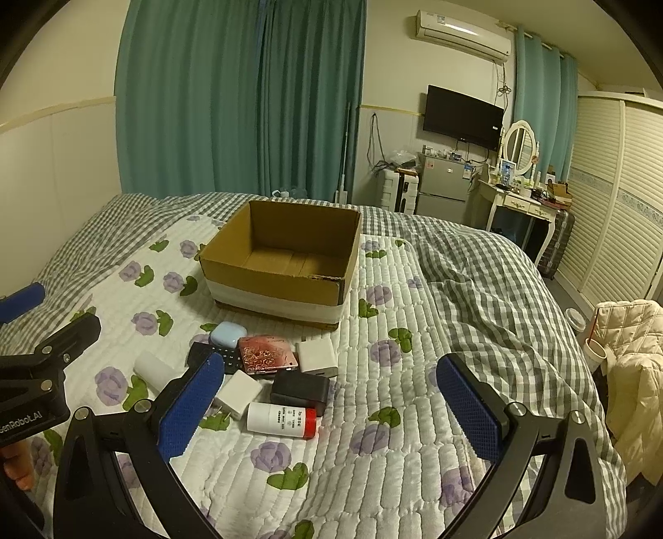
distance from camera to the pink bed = Not visible
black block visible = YES
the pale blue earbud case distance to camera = 34.0cm
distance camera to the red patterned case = 31.5cm
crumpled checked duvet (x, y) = [476, 281]
